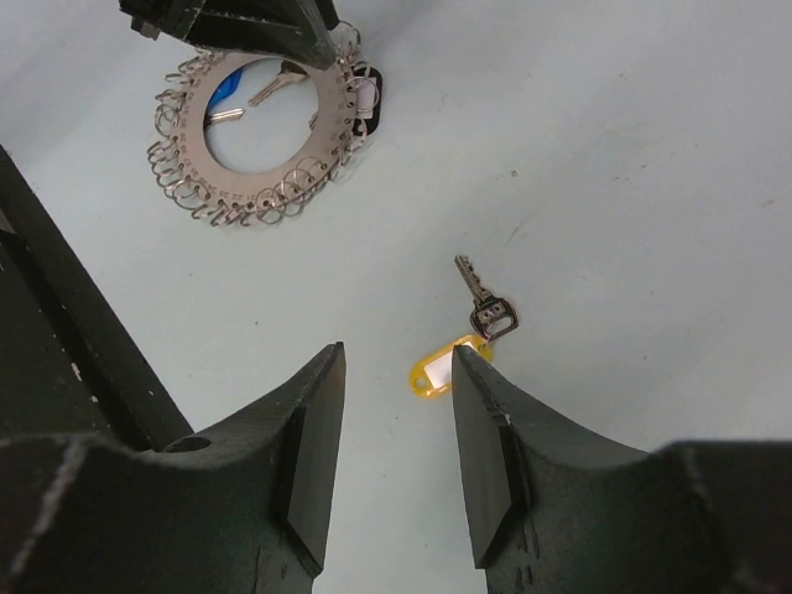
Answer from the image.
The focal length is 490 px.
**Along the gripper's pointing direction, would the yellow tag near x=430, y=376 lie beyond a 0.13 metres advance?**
No

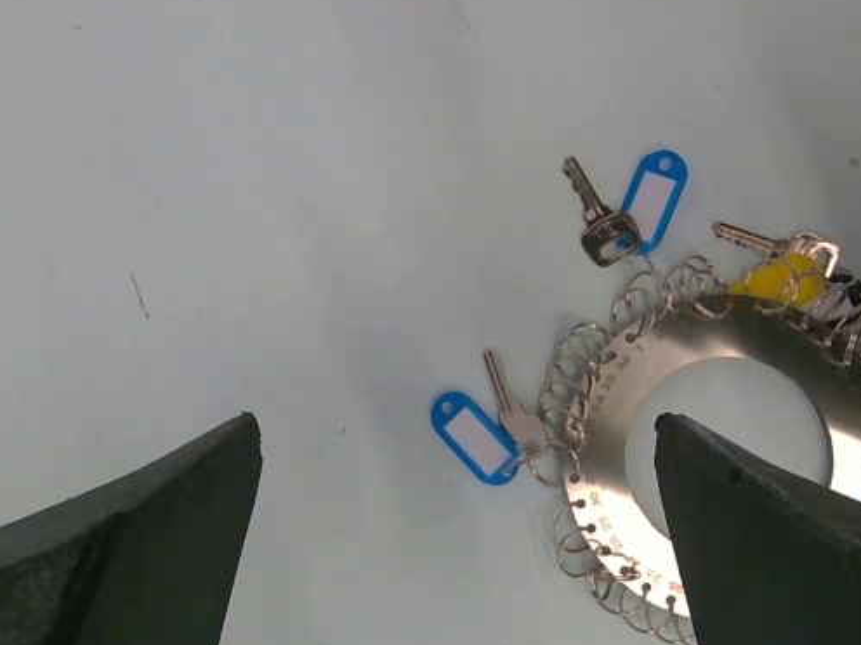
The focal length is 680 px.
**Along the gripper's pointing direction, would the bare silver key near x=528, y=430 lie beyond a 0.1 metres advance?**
No

